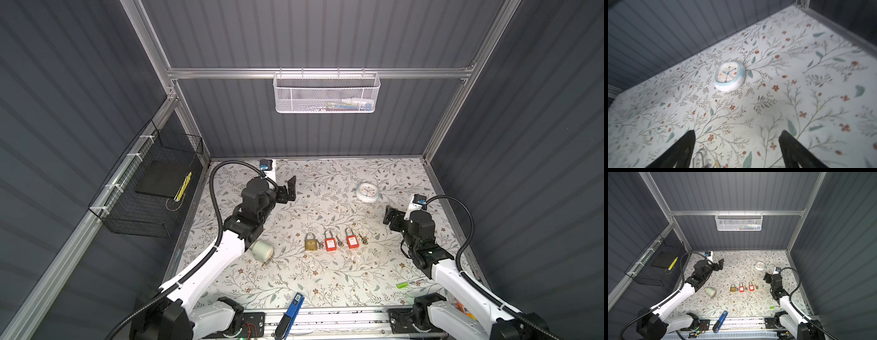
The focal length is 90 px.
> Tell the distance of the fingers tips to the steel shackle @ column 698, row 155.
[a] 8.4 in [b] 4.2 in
[a]
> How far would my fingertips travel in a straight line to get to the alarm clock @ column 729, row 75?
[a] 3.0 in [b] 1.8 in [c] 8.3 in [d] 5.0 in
[c]
